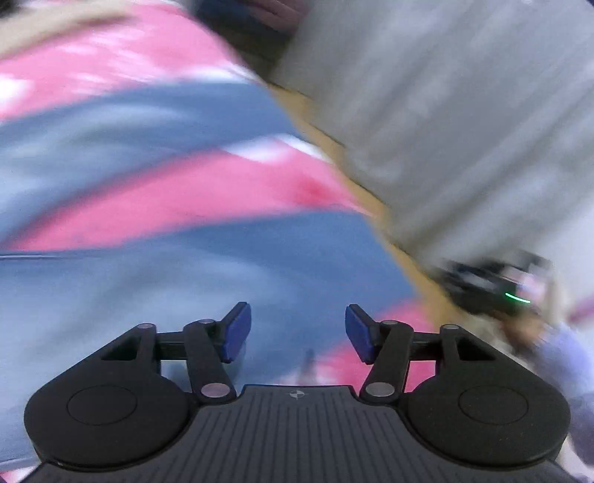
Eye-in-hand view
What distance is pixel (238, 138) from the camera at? 35.4 centimetres
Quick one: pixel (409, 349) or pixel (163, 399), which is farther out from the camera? pixel (409, 349)
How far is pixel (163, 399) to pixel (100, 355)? 3.4 centimetres
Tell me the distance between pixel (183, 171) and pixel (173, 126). 7.8 centimetres
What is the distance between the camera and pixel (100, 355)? 6.8 centimetres
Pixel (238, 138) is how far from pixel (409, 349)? 34.9 centimetres
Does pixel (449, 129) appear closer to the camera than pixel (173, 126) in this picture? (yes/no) no
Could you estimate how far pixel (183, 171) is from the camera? 29.6 centimetres
